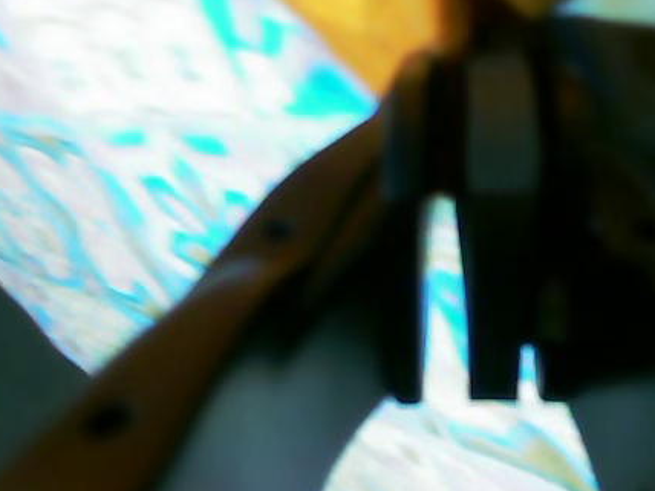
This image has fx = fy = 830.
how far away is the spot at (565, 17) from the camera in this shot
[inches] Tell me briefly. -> 3.9 inches, roughly.
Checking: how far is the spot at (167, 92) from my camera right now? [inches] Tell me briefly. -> About 8.1 inches.
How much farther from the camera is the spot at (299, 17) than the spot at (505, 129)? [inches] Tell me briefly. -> Something like 2.5 inches.
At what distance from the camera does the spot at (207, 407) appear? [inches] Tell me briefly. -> Maybe 2.7 inches.
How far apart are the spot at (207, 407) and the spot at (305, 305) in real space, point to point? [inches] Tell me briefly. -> roughly 0.7 inches
